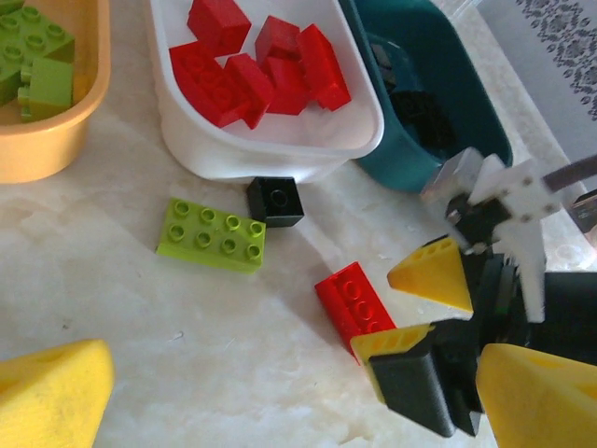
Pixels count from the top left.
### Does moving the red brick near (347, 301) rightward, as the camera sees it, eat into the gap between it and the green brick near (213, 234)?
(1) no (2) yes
1

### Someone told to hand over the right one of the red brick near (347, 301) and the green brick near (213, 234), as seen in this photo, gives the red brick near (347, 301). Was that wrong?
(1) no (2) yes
1

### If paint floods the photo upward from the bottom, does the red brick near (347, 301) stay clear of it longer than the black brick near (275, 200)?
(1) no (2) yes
1

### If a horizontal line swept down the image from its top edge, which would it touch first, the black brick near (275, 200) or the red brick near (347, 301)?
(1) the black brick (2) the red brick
1

